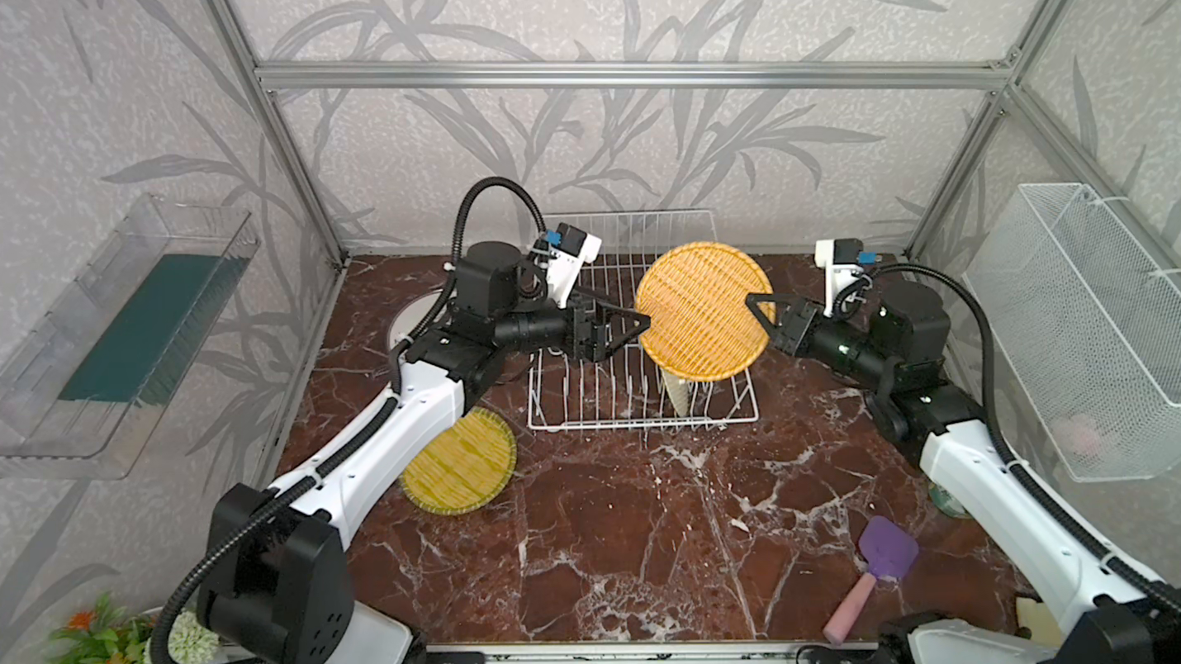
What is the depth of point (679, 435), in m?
0.974
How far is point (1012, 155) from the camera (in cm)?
100.4
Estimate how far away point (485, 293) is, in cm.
60.5
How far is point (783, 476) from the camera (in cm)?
93.5
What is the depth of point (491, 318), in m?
0.622
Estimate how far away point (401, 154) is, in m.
1.100
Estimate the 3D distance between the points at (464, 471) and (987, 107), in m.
1.037
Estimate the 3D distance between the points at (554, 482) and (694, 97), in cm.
67.0
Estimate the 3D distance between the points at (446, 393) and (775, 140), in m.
0.792
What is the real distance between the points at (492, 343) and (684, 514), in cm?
44.6
